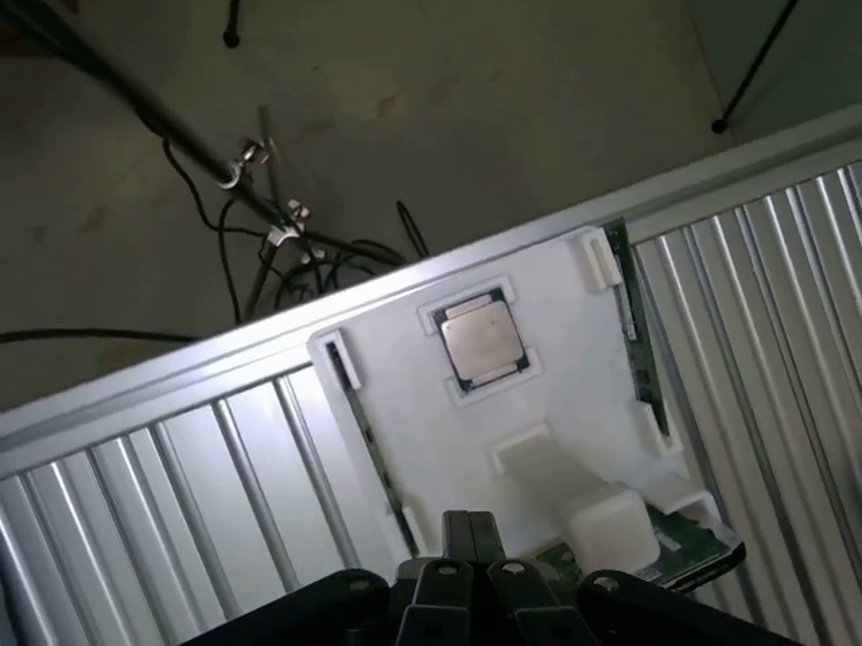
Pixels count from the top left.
depth reading for the square processor	12.5 inches
the square processor width, estimated	1.7 inches
